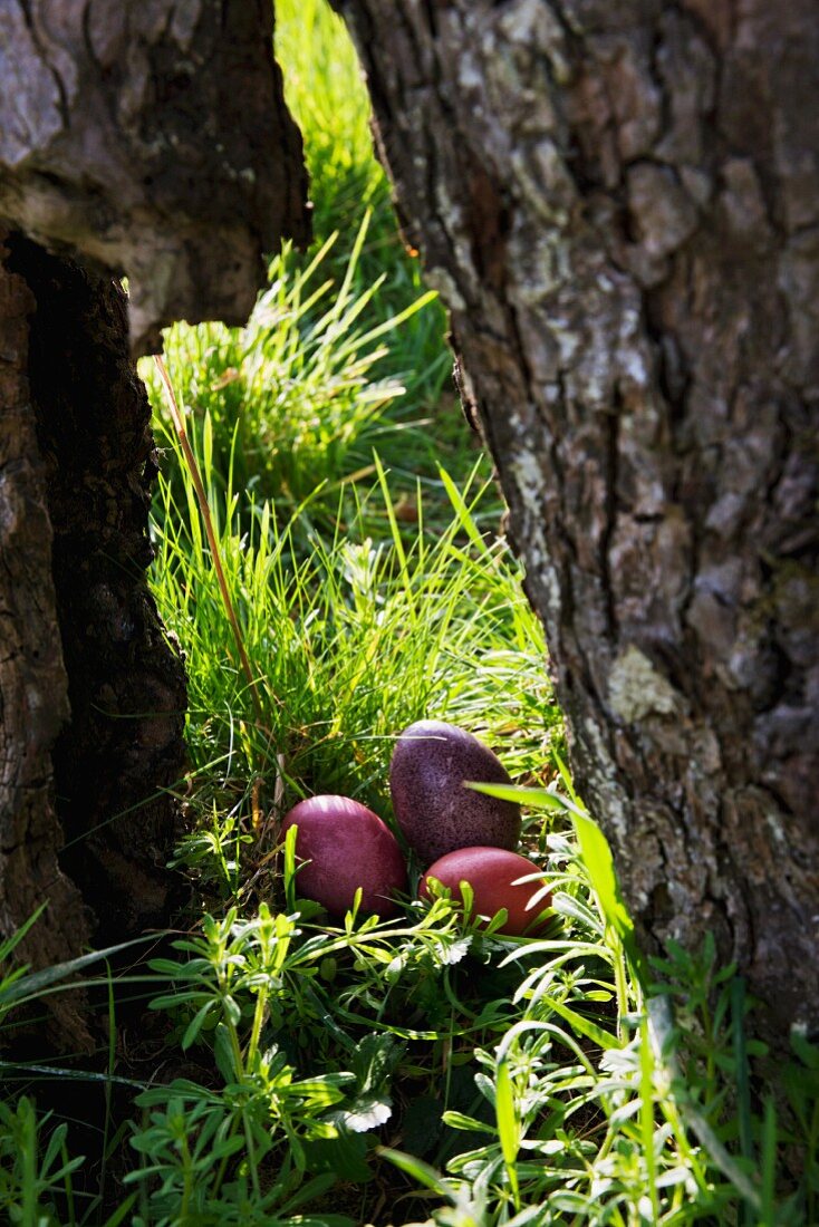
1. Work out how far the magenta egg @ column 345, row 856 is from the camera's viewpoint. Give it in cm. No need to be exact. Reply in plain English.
The estimated depth of the magenta egg @ column 345, row 856 from the camera is 67 cm.
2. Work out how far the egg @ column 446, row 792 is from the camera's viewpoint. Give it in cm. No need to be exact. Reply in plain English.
The estimated depth of the egg @ column 446, row 792 from the camera is 68 cm.
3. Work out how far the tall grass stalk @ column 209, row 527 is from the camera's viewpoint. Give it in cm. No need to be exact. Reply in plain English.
The estimated depth of the tall grass stalk @ column 209, row 527 from the camera is 66 cm.
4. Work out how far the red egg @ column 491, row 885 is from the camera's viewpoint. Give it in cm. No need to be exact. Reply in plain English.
The estimated depth of the red egg @ column 491, row 885 from the camera is 65 cm.
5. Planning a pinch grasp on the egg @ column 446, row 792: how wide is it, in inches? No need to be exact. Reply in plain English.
For the egg @ column 446, row 792, the width is 2 in.
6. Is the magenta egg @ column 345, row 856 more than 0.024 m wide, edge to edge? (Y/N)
Y
